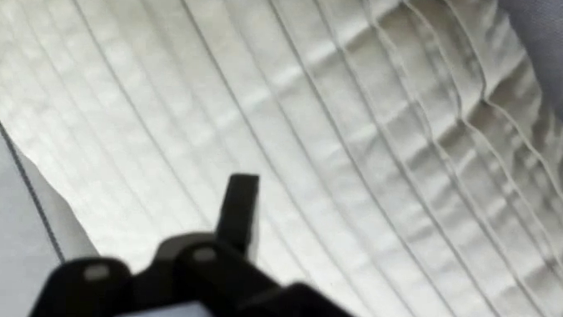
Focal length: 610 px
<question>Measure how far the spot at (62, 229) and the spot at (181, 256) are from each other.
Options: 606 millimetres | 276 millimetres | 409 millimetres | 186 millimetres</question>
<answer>409 millimetres</answer>
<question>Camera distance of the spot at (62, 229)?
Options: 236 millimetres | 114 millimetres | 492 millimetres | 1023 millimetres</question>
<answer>492 millimetres</answer>
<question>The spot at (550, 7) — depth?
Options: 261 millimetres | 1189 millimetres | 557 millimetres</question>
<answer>261 millimetres</answer>
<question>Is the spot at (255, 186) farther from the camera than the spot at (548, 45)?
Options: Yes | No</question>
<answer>No</answer>
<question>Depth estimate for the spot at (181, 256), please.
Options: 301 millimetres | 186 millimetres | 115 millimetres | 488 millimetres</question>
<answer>115 millimetres</answer>
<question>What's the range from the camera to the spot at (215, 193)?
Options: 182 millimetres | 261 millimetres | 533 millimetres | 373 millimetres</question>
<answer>261 millimetres</answer>
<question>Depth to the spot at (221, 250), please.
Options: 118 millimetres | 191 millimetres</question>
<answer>118 millimetres</answer>
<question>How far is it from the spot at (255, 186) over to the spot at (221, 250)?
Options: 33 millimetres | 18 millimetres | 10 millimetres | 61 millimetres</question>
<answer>33 millimetres</answer>
